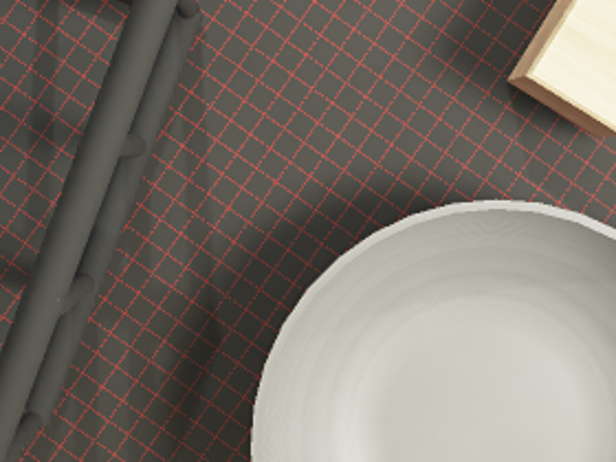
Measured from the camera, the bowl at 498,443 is 482 mm away.
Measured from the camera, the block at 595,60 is 442 mm away.
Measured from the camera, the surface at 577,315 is 477 mm away.
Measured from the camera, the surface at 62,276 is 365 mm away.
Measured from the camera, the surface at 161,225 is 478 mm away.
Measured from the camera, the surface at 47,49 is 474 mm away.
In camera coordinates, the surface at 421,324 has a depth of 479 mm.
